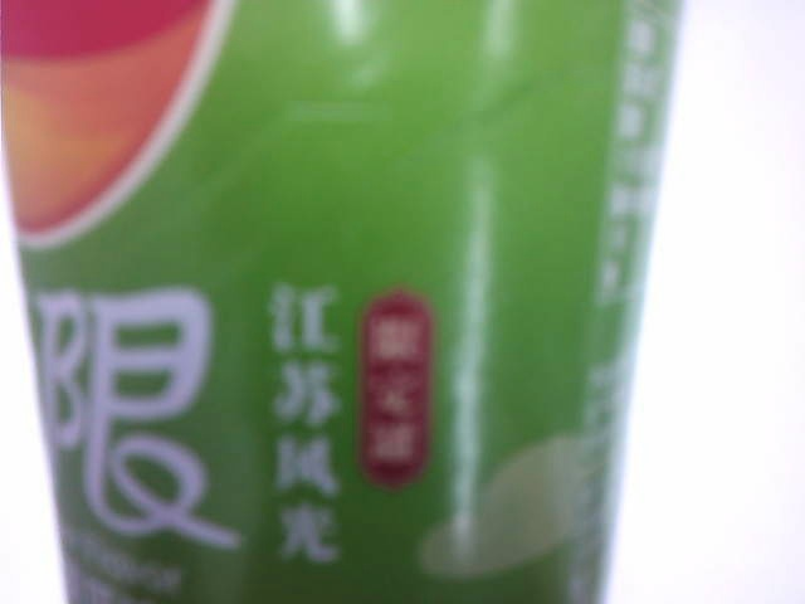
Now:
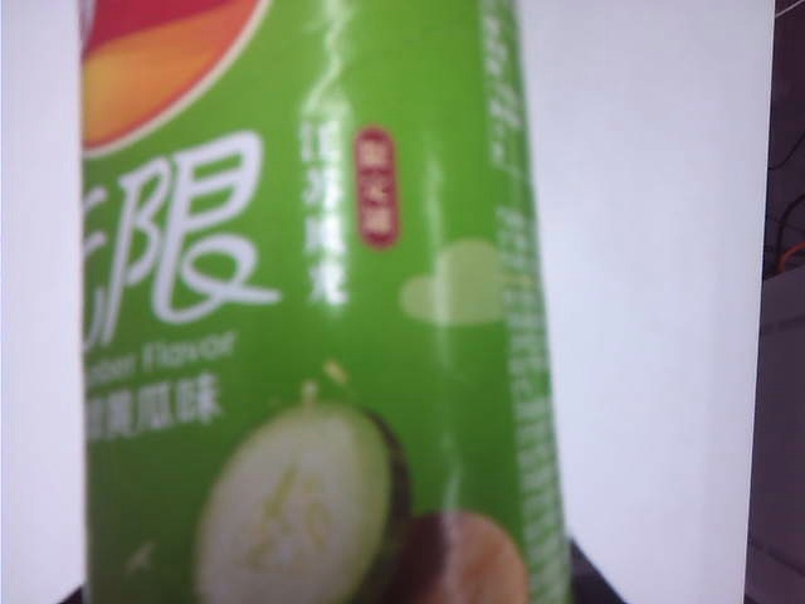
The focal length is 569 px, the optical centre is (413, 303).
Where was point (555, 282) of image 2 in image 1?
out of view
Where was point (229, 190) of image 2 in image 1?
moved
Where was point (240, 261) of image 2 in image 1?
moved
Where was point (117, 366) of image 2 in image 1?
moved
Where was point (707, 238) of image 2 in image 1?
out of view
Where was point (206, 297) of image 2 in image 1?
moved
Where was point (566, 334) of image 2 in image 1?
out of view
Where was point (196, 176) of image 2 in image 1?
moved
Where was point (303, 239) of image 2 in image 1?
moved
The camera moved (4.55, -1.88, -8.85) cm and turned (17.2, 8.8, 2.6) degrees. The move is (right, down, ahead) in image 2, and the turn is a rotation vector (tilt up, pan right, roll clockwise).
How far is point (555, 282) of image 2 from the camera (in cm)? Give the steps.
Same point in image 1: out of view, so can't triangulate
Depth ~ 30.4 cm
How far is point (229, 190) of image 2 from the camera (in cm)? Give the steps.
Same point in image 1: it moved, so can't triangulate
Depth ~ 6.8 cm
